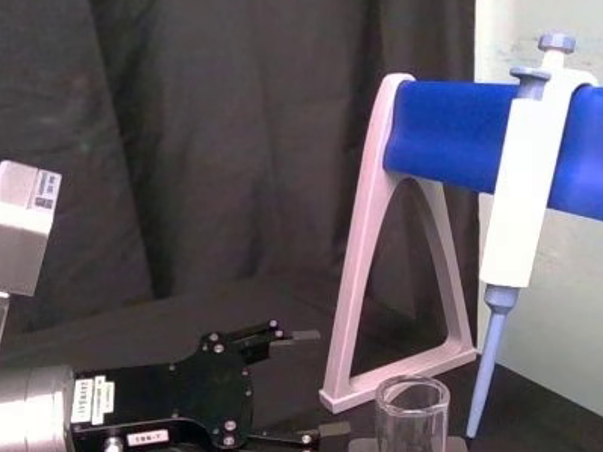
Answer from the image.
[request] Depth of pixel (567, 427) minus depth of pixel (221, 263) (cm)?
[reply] -36.6
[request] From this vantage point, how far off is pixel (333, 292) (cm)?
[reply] 77.5
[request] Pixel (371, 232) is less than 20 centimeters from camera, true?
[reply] No.
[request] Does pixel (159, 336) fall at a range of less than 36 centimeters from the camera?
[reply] No.
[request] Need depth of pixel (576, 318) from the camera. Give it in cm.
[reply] 81.4
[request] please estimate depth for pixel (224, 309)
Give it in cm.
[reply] 74.8
